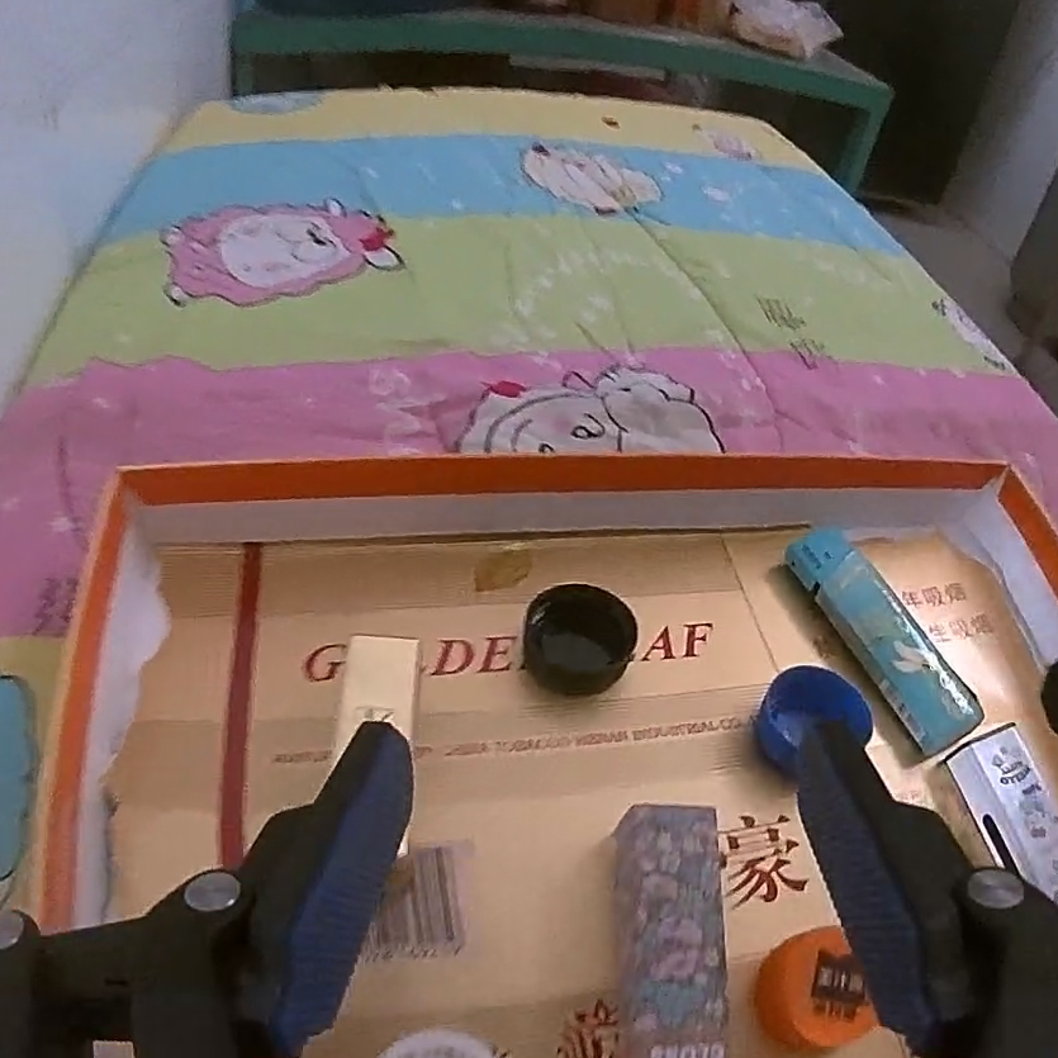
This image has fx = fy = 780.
Operator: If a reach ended at the white lighter located at 1026,814 instead of the black cap located at 577,637, which way must the arm go to fix it, left or right?
Robot: left
Operator: Which vertical line of a 3x3 composition grid lies closer to the white lighter located at 1026,814: left or right?
Robot: right
Operator: Would the black cap located at 577,637 have to shift left in the image to move horizontally toward the orange cap located at 816,986?
Robot: no
